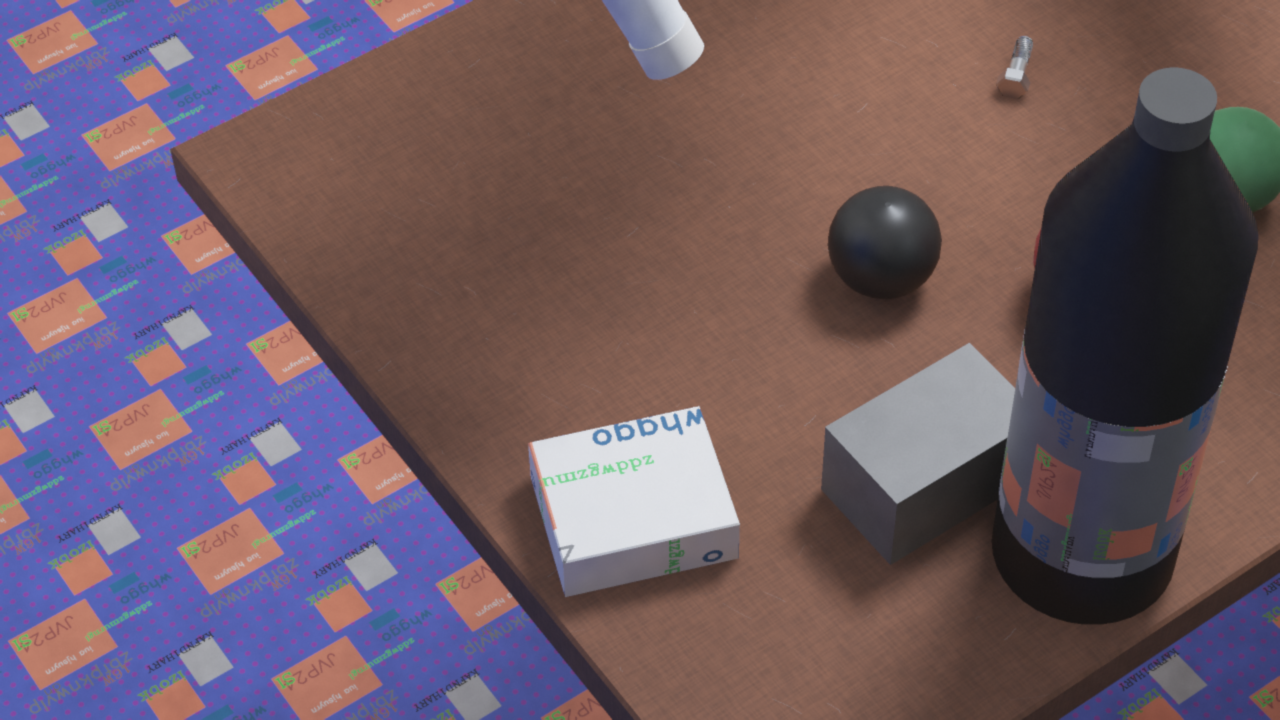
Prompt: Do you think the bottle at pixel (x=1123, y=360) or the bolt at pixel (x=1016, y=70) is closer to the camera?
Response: bottle

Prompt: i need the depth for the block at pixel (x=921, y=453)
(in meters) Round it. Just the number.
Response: 1.2

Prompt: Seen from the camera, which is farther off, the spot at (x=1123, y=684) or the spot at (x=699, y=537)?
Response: spot at (x=1123, y=684)

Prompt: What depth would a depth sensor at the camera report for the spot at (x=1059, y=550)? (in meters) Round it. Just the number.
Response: 1.2

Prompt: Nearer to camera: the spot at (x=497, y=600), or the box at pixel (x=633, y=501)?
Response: box at pixel (x=633, y=501)

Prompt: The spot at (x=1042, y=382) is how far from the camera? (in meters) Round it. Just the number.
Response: 1.1

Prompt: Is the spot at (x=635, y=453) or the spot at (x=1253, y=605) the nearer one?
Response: spot at (x=635, y=453)

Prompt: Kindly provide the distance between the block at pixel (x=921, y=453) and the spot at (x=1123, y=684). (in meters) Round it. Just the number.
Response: 0.9

